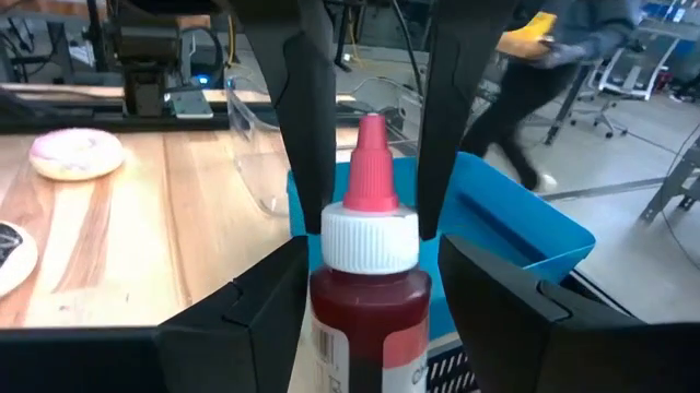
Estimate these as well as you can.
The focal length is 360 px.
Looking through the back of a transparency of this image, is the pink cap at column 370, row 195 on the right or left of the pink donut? left
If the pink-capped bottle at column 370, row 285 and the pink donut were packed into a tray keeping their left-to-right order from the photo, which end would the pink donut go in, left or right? left
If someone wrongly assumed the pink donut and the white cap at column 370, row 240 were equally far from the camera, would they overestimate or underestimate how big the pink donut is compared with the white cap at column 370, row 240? underestimate
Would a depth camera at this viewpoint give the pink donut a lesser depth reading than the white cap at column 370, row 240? no
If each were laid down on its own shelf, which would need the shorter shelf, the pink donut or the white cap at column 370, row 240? the white cap
